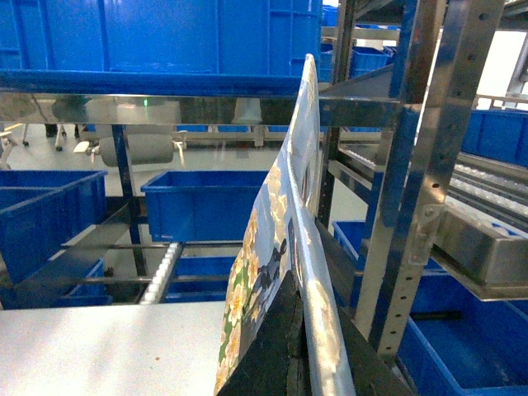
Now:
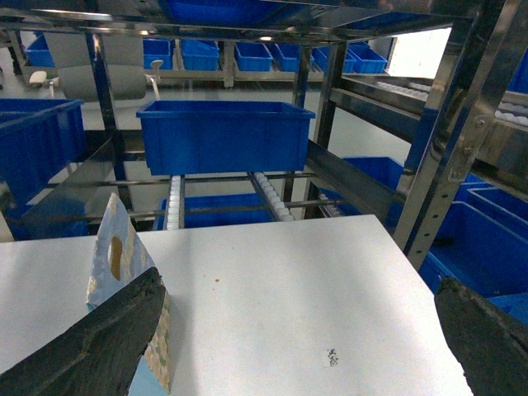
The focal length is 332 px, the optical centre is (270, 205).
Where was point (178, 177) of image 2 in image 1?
[175, 244]
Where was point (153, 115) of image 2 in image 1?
[155, 189]
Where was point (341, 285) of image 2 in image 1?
hidden
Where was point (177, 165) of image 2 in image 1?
[176, 233]
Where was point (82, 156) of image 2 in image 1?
[102, 219]
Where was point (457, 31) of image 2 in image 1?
[386, 136]
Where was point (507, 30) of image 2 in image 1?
[436, 133]
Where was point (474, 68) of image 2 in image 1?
[406, 167]
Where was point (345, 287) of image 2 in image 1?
hidden
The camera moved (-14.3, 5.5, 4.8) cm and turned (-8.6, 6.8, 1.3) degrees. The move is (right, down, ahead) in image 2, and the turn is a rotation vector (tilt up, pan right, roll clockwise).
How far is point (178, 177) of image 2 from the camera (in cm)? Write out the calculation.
Same point in image 1: (175, 244)
Lens distortion: small
With the camera's turn undone = (175, 244) rotated by (8.6, -6.8, -1.3) degrees = (132, 197)
Shift in x = 132 - 178 = -46 px
Pixels from centre = 132 - 270 = -138 px
Depth = (focal length * move right - pixels from centre * move ahead) / shift = (332 * (-14.3) - (-138) * 4.8) / (-46) = (-4747.6 - (-662.4)) / (-46) = -4085.2 / (-46) = 88.8 cm
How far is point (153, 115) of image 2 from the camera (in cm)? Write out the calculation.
Same point in image 1: (155, 189)
Lens distortion: small
With the camera's turn undone = (155, 189) rotated by (8.6, -6.8, -1.3) degrees = (105, 139)
Shift in x = 105 - 153 = -48 px
Pixels from centre = 105 - 270 = -165 px
Depth = (focal length * move right - pixels from centre * move ahead) / shift = (332 * (-14.3) - (-165) * 4.8) / (-48) = (-4747.6 - (-792)) / (-48) = -3955.6 / (-48) = 82.4 cm
